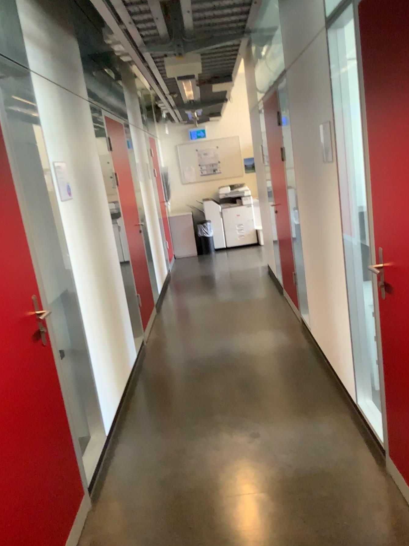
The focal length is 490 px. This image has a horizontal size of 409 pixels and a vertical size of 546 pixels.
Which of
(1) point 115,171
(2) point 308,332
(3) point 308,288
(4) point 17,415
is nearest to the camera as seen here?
(4) point 17,415

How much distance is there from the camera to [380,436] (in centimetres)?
229

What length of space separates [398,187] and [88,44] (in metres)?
2.95

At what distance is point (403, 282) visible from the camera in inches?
75.1

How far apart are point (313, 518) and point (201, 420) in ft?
3.63

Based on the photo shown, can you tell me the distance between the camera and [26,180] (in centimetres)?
240

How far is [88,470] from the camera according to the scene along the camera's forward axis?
258cm

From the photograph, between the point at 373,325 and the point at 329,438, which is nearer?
the point at 373,325

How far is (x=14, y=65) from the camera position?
2.29 metres

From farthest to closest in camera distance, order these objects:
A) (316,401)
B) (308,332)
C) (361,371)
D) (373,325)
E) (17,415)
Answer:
(308,332) > (316,401) > (361,371) > (373,325) > (17,415)

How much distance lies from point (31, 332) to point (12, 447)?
0.47 m

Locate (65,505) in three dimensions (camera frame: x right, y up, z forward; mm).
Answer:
(-609, -1016, 2139)

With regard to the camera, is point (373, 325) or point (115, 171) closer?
point (373, 325)

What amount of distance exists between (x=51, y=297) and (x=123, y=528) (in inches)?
45.4

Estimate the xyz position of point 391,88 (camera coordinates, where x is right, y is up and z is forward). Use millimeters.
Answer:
(635, 625, 1645)

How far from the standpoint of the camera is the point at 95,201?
3404mm

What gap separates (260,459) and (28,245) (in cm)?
162

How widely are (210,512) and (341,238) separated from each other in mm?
1563

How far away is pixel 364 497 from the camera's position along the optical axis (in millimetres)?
2214

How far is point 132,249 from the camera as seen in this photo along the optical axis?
4605 mm

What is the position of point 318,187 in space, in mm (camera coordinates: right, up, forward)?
(716, 537, 3057)

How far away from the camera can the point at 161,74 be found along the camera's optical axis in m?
3.90

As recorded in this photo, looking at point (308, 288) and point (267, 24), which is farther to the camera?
point (308, 288)
